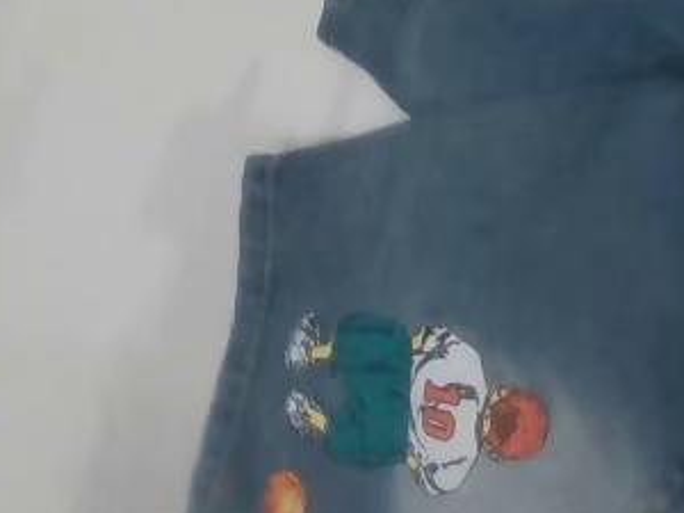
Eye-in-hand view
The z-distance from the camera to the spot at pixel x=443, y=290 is 530 mm.
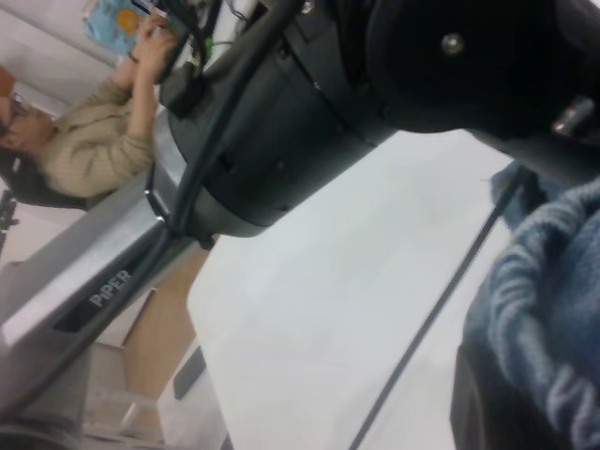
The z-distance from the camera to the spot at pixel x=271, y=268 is 691 mm.
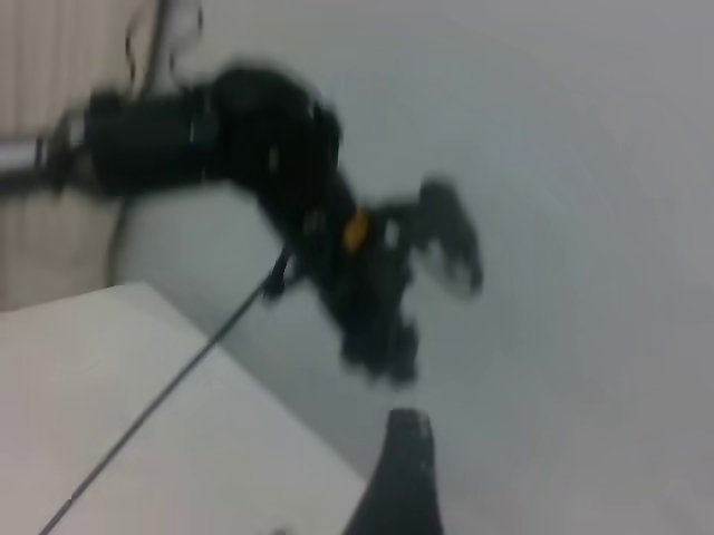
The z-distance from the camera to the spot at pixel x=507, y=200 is 789 mm.
